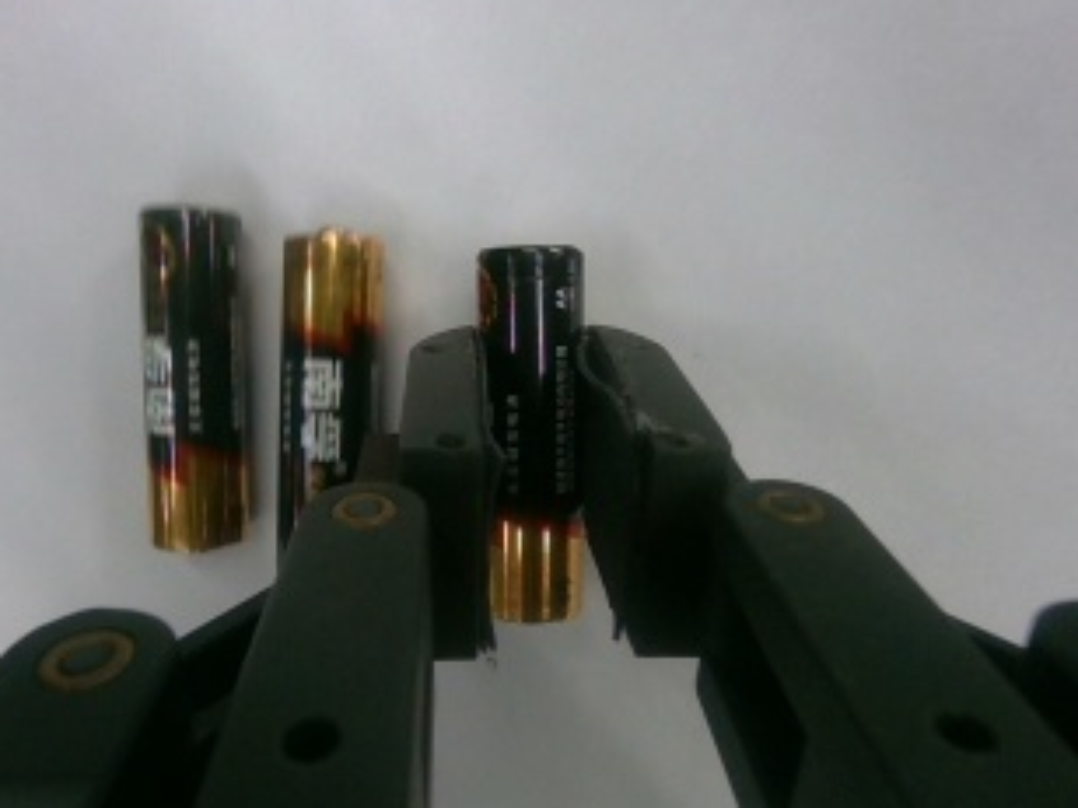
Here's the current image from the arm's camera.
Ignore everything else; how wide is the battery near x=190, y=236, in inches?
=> It measures about 0.5 inches.
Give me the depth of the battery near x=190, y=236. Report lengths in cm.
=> Roughly 10.9 centimeters.
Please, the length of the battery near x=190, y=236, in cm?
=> 5.0 centimeters, roughly.
